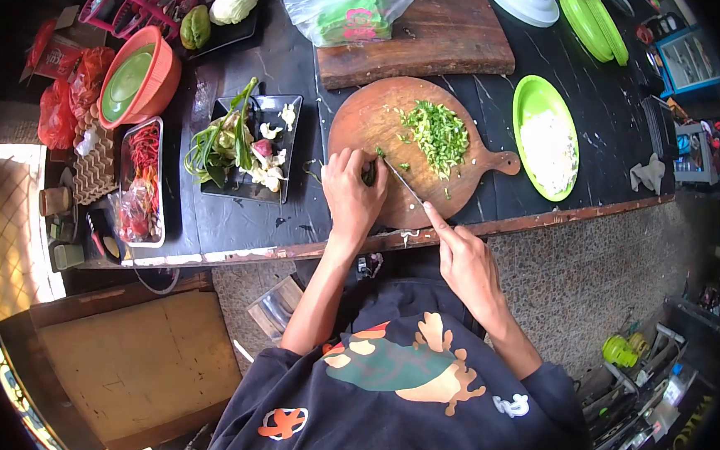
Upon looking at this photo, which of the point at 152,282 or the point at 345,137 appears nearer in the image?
the point at 345,137

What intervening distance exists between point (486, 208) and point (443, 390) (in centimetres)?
31.6

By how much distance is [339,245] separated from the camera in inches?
15.02

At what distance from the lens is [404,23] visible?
35.8cm

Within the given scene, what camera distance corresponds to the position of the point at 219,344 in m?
1.340

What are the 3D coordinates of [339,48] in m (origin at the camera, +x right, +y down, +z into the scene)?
(-0.037, -0.313, 0.373)

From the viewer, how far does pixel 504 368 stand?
0.815 feet

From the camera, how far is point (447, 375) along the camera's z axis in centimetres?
25.5

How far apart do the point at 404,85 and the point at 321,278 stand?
1.149 ft

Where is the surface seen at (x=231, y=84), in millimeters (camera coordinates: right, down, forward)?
(-269, -293, 423)

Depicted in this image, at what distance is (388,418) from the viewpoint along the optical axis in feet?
0.675

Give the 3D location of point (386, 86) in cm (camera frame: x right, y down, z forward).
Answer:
(4.6, -24.0, 39.4)

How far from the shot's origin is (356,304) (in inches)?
16.84

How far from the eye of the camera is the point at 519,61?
38.0cm

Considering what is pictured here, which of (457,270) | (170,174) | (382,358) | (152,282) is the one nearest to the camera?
(382,358)

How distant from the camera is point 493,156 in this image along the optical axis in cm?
39.0

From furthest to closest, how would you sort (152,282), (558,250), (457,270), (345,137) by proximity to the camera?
(558,250)
(152,282)
(345,137)
(457,270)

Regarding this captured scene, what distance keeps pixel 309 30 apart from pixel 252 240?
397mm

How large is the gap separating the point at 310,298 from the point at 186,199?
1.150 ft

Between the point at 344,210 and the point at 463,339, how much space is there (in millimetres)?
258

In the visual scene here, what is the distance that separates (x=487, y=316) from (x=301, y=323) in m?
0.282

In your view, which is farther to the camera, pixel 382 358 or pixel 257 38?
pixel 257 38
